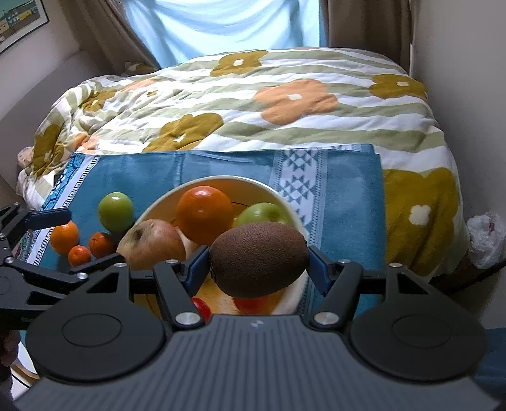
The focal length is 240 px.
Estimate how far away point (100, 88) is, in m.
1.21
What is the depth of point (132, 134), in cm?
88.1
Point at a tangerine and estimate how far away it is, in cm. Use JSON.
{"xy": [101, 243], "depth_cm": 26.3}
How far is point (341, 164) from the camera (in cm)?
29.0
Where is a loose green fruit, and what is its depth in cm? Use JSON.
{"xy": [115, 210], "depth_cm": 27.3}
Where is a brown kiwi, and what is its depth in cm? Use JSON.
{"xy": [259, 257], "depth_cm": 12.1}
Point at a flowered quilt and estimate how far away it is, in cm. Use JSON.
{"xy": [284, 104], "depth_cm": 74.3}
